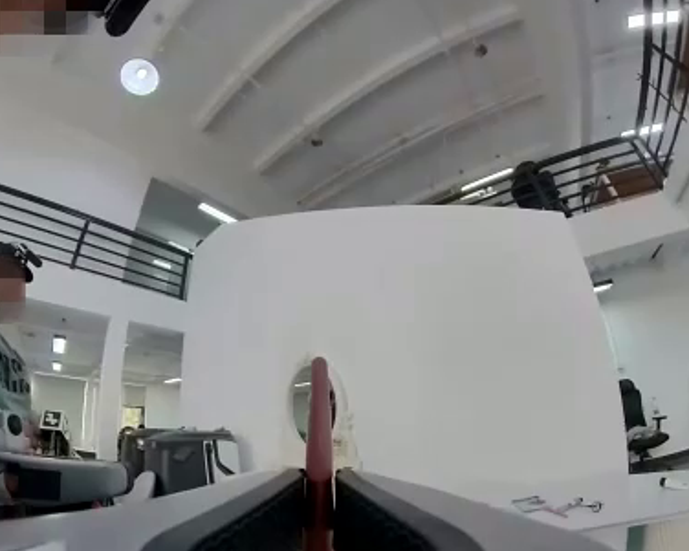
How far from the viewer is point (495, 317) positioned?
127.5 cm

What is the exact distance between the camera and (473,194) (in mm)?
4996

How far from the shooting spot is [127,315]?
2.728 m

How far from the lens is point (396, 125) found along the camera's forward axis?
16.453ft

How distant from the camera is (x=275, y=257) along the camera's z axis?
8.161 ft

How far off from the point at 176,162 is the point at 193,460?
15.700ft

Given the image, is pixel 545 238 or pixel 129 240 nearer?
pixel 545 238

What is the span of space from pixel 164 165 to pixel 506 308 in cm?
521.5

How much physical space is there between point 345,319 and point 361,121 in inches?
173.56

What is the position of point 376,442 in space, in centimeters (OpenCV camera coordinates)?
(19.4, 92.0, 135.0)

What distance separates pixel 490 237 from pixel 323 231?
1.231 m

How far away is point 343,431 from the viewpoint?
1441mm

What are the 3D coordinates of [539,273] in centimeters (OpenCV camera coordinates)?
(94.9, -4.9, 122.8)

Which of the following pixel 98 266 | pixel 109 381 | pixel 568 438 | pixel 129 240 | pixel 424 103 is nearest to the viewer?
pixel 568 438

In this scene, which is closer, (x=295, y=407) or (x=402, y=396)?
(x=402, y=396)

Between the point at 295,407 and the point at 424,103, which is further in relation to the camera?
the point at 424,103

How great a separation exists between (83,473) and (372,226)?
1938 millimetres

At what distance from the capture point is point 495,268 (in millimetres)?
1367

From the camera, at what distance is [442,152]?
540.3 centimetres

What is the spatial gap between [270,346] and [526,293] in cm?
180.6

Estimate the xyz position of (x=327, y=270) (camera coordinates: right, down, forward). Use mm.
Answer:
(-127, -43, 2051)

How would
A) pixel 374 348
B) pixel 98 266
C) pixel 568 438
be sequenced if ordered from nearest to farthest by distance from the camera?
pixel 568 438 → pixel 374 348 → pixel 98 266

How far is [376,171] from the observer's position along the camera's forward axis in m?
5.755
